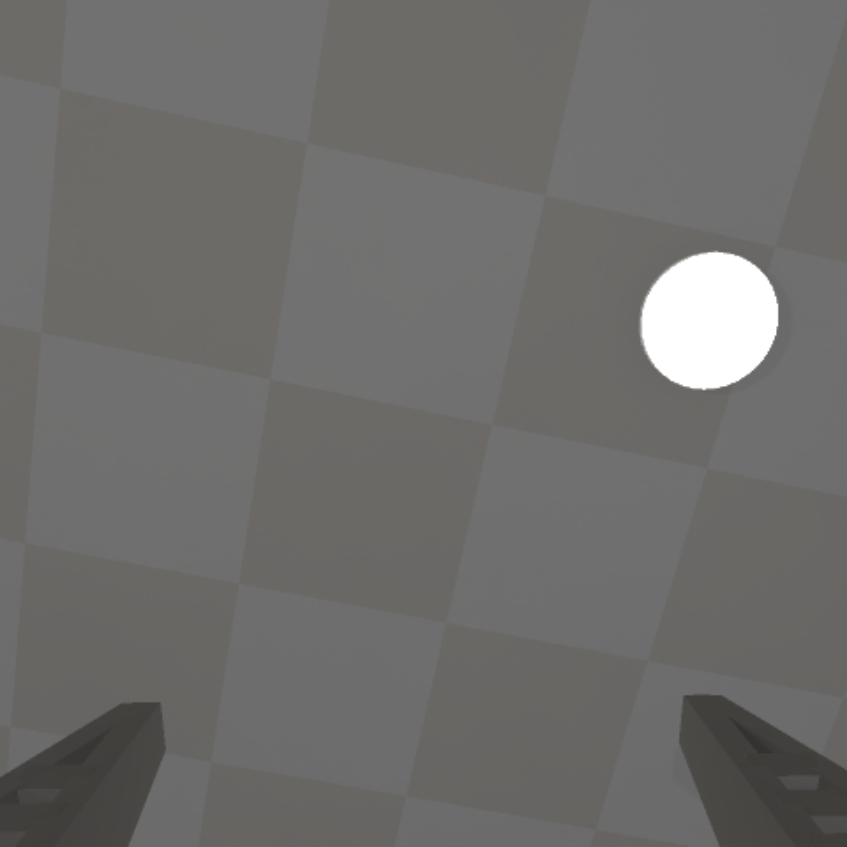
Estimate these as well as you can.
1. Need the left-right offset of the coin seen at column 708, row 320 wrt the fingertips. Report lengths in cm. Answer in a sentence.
In the left-right direction, the coin seen at column 708, row 320 is displaced from the claw by 4.9 centimetres right.
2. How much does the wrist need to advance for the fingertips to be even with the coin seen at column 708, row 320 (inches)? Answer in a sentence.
Along the gripper's pointing direction, the coin seen at column 708, row 320 lies ahead of the fingertips by 1.8 inches.
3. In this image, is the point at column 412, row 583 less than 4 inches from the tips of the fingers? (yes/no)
yes
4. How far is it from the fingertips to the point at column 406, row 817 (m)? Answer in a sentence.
The point at column 406, row 817 is located 0.076 metres from the end effector's fingertips.
